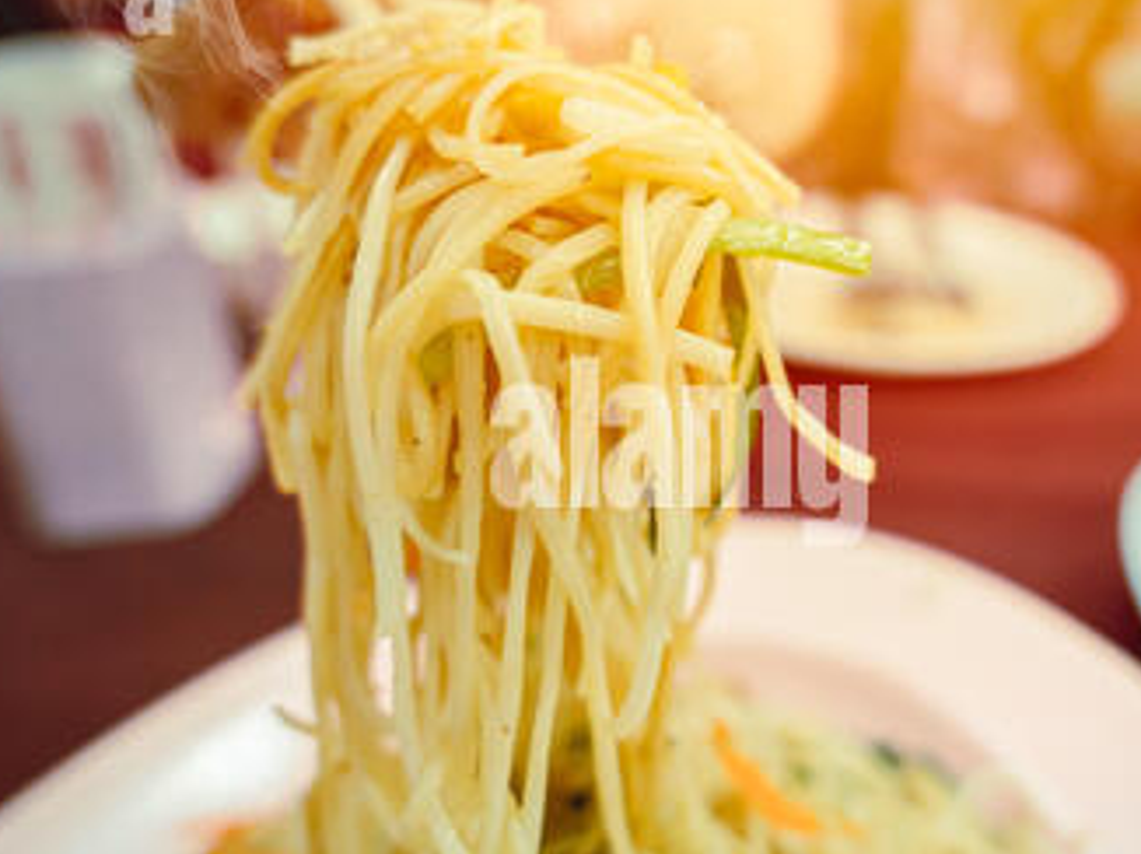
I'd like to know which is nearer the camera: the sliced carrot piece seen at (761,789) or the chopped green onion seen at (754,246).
The chopped green onion.
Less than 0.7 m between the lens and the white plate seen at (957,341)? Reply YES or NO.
YES.
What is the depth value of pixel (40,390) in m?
0.350 m.
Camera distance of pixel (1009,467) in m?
0.410 m.
